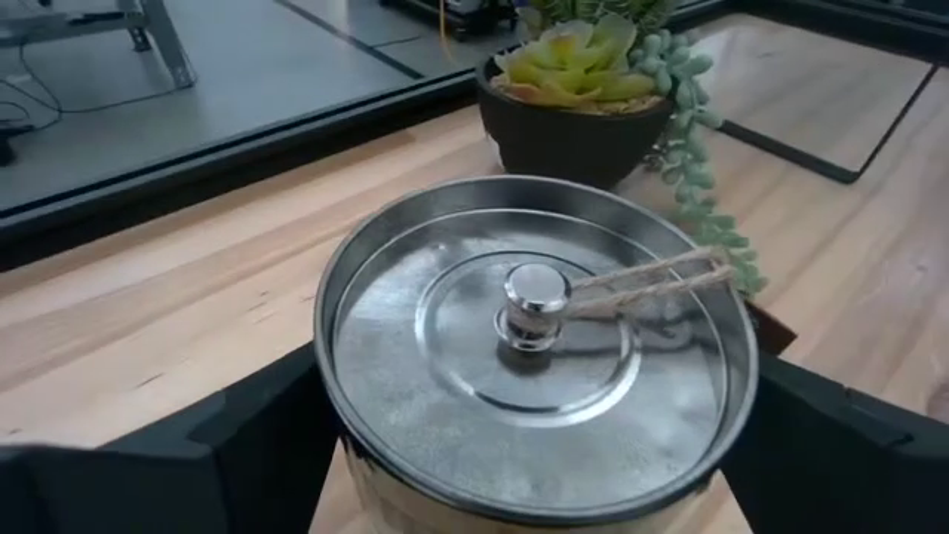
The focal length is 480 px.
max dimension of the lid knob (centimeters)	1.6
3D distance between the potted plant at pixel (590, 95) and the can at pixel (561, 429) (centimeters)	16.8
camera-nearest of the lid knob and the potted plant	lid knob
